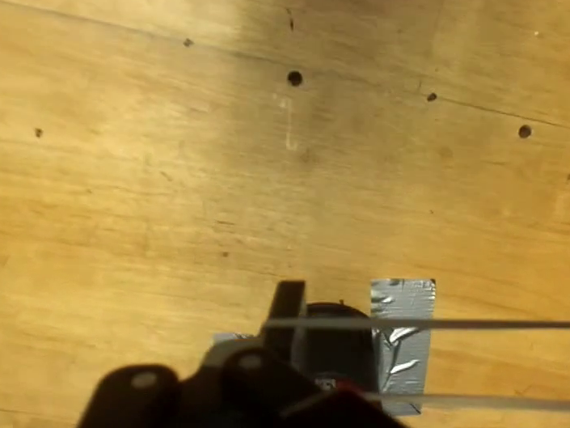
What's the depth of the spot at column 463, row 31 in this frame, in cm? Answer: 36.5 centimeters
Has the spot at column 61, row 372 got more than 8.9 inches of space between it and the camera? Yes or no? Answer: Yes
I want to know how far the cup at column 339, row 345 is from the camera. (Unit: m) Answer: 0.419 meters
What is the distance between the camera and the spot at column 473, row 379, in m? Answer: 0.462 meters
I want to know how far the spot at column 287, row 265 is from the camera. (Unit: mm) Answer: 431 millimeters
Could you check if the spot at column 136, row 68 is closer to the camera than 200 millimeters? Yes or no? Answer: No
